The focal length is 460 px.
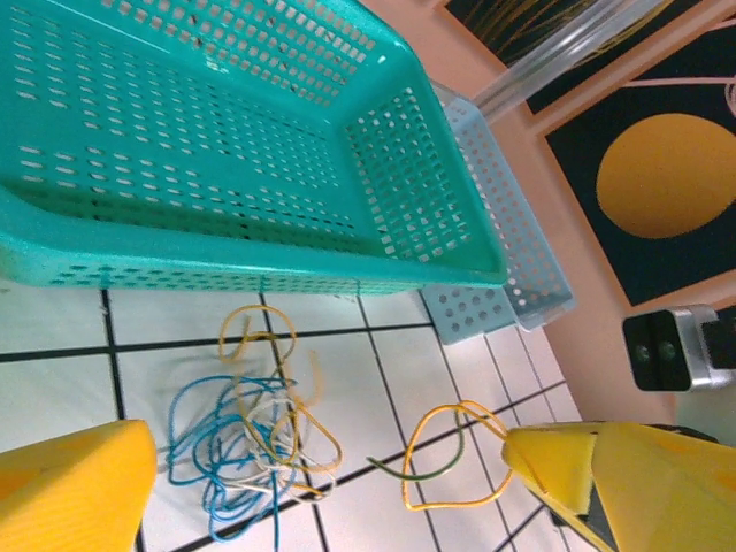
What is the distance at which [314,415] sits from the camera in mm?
300

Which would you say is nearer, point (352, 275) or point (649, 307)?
point (352, 275)

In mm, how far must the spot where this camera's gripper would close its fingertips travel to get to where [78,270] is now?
159

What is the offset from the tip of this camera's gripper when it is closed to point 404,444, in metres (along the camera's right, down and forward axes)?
(0.028, 0.094, 0.256)

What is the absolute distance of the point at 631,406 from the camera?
0.653 meters

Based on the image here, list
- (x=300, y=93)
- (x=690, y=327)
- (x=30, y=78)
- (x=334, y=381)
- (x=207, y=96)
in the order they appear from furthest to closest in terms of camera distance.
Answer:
(x=300, y=93) → (x=207, y=96) → (x=334, y=381) → (x=30, y=78) → (x=690, y=327)

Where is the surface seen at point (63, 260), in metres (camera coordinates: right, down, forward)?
(-0.087, -0.005, 0.130)

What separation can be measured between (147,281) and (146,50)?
19.9 centimetres

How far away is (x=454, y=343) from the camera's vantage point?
441mm

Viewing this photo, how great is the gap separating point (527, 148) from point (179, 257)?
73.6 cm

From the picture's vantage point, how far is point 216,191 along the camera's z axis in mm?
319

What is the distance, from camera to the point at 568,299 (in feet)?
1.757

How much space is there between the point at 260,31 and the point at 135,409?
29.3 cm

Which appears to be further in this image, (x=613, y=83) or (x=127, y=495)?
(x=613, y=83)

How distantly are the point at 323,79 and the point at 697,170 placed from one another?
532 millimetres

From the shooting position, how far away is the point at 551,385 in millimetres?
605

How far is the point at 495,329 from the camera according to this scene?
16.24 inches

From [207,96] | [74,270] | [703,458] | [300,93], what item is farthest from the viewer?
[300,93]

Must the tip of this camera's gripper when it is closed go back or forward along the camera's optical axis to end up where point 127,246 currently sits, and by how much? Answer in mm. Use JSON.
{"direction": "forward", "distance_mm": 45}

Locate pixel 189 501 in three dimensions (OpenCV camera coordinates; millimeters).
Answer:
(-87, 110, 222)

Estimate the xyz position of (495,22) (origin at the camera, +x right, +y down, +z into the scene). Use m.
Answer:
(0.186, -0.369, 0.649)

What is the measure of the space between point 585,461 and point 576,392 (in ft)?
1.887

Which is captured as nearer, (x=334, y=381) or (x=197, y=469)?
(x=197, y=469)

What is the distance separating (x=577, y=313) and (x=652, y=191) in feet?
0.676

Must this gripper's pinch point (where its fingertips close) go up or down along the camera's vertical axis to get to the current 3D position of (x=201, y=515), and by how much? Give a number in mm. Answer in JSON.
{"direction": "down", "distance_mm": 83}

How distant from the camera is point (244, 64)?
0.372 metres

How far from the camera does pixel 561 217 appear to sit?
0.730m
